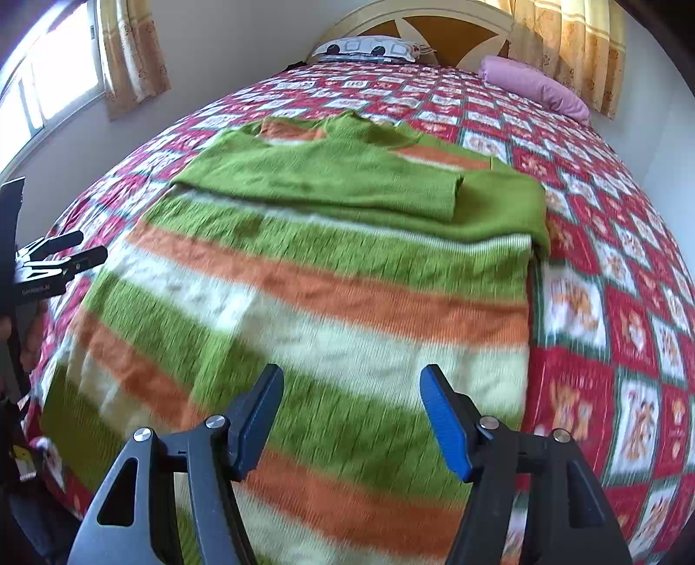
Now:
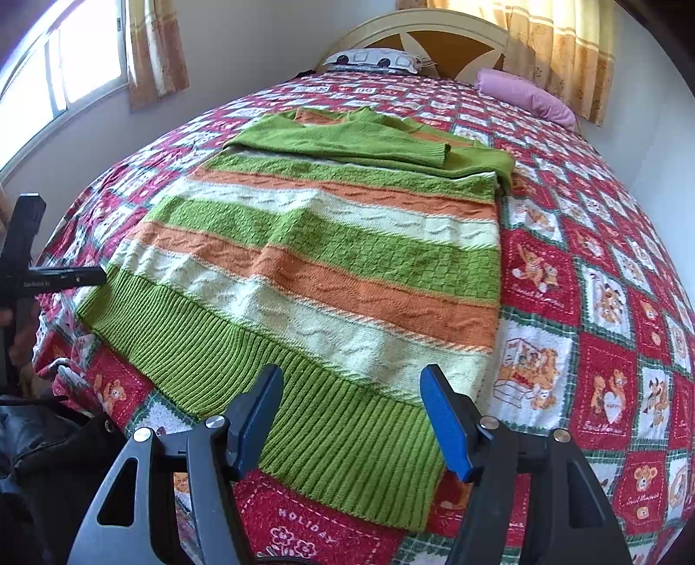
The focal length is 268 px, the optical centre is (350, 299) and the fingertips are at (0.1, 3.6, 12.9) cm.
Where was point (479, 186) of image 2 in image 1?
[507, 268]
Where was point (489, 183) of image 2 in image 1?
[522, 256]
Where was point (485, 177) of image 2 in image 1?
[517, 248]
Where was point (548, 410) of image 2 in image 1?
out of view
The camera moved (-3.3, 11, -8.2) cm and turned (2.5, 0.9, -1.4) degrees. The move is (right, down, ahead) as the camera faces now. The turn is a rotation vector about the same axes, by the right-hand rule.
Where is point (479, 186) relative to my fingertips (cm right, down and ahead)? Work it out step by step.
In image 1: (507, 268)
Lens distortion: too large to triangulate
Depth ≈ 24.9 cm
Right of the camera ≈ 14.1 cm
Down from the camera ≈ -12.3 cm
Offset = (right, down, depth) - fingertips = (14.1, -12.3, 24.9) - (0.1, 3.6, 12.9) = (14.0, -15.9, 12.0) cm
Between the fingers? no
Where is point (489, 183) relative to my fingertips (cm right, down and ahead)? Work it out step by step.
In image 1: (522, 256)
Lens distortion: too large to triangulate
Depth ≈ 24.9 cm
Right of the camera ≈ 15.6 cm
Down from the camera ≈ -12.9 cm
Offset = (right, down, depth) - fingertips = (15.6, -12.9, 24.9) - (0.1, 3.6, 12.9) = (15.5, -16.5, 12.0) cm
Between the fingers? no
